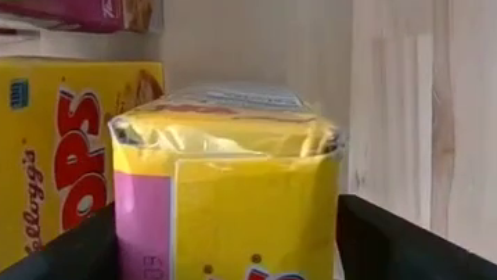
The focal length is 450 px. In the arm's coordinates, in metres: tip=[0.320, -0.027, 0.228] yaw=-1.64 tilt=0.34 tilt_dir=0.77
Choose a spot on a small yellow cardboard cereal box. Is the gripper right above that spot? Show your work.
Small yellow cardboard cereal box: pixel (229, 247)
Spot straight below the gripper: (244, 216)
Gap right in the image ≈ 0.003 m
Gap up in the image ≈ 0.004 m
Image right, in the arm's axes = (cos(yaw), sin(yaw)) = (cos(-1.64), sin(-1.64)) = (-0.069, -0.998)
Image up, in the arm's axes = (-sin(yaw), cos(yaw)) = (0.998, -0.069)
Move = gap right × image right + gap up × image up = 0.003 × (-0.069, -0.998) + 0.004 × (0.998, -0.069) = (0.004, -0.003) m
Goal = tip + move = (0.320, -0.027) + (0.004, -0.003) = (0.324, -0.030) m
Distance to move = √(0.004² + (-0.003)²) = 0.005 m
Lined up (within 0.02 m)? 0.005 < 0.02, so yes
